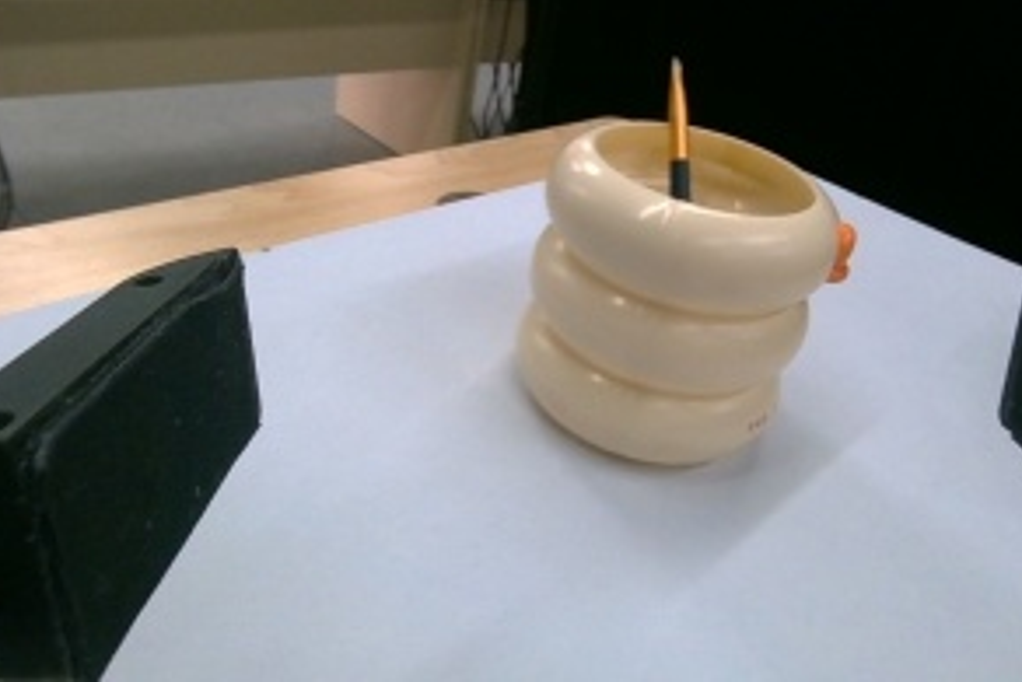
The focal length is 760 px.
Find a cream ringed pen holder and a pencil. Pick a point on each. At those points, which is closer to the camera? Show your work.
Cream ringed pen holder: at (680, 295), depth ~ 23.2 cm
Pencil: at (680, 131), depth ~ 28.8 cm
Comparison: 23.2 < 28.8
Closer: cream ringed pen holder
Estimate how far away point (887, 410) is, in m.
0.328
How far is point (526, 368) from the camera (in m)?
0.286
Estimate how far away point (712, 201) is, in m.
0.304
